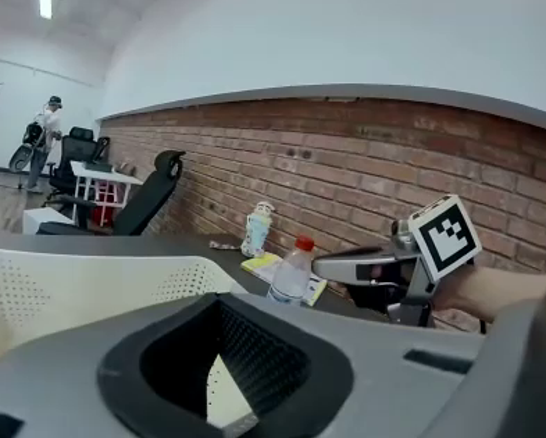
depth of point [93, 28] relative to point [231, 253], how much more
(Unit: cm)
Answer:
120.4 centimeters
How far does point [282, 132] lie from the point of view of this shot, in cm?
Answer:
89.5 centimeters
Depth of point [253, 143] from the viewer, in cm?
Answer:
97.9 centimeters
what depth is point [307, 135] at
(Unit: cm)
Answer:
83.5 centimeters
